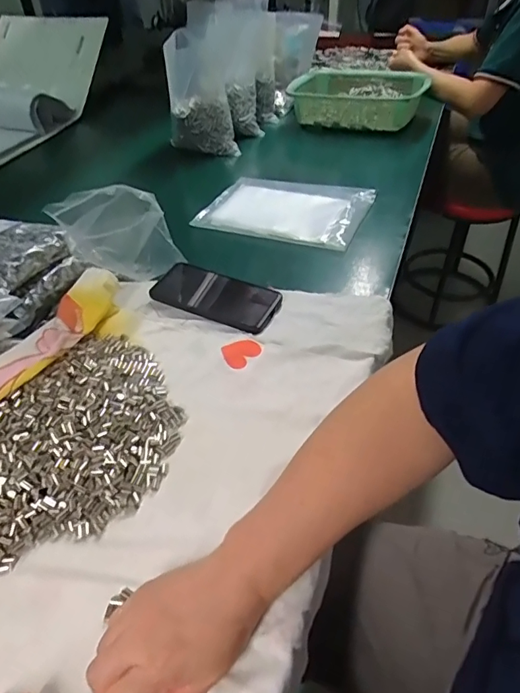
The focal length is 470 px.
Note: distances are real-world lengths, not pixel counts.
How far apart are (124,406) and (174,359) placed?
0.276ft

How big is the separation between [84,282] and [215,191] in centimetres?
58.0

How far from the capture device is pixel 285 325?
56.9 centimetres

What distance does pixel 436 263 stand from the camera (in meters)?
1.792

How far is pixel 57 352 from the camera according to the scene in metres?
0.520

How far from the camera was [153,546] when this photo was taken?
0.383 meters

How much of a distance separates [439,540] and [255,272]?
45.4 cm

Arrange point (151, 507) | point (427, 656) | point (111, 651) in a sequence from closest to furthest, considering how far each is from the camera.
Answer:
point (111, 651) < point (151, 507) < point (427, 656)

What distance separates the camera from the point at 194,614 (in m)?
0.297

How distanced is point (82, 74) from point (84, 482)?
117.9 centimetres

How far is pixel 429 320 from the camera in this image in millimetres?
1754

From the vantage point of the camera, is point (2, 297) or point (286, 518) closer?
point (286, 518)

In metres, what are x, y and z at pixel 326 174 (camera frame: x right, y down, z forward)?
(0.156, -0.403, 1.102)

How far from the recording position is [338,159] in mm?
1065

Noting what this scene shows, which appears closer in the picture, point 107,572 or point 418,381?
point 418,381

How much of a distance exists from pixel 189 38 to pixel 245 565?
3.225 ft

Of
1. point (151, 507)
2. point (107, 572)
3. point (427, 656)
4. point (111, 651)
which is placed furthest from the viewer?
point (427, 656)

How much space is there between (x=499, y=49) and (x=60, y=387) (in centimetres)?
101.4

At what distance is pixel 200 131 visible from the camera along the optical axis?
96.2cm

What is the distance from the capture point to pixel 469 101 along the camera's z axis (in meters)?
1.128

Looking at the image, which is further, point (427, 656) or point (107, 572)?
point (427, 656)

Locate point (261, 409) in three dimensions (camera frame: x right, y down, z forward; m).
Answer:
(0.002, 0.064, 0.473)

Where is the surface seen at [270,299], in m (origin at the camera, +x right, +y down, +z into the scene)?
(0.013, -0.061, 0.605)
